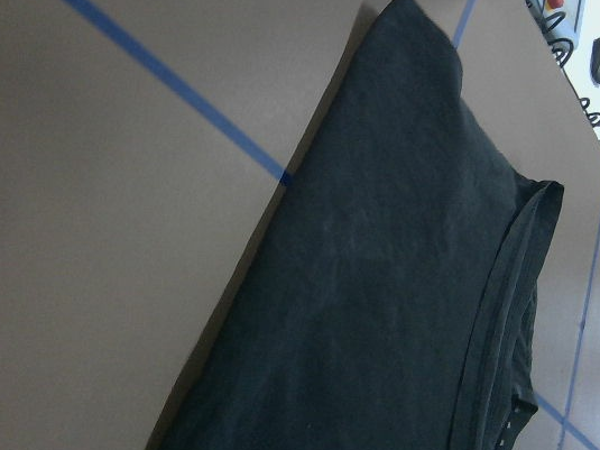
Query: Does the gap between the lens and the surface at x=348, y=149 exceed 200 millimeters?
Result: yes
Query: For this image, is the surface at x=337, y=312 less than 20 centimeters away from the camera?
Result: no
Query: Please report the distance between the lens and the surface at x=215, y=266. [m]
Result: 0.31 meters
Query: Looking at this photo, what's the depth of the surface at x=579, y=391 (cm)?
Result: 64 centimeters
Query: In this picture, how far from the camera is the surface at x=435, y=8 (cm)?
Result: 48 centimeters
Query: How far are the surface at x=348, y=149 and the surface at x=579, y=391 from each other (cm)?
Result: 49 centimeters
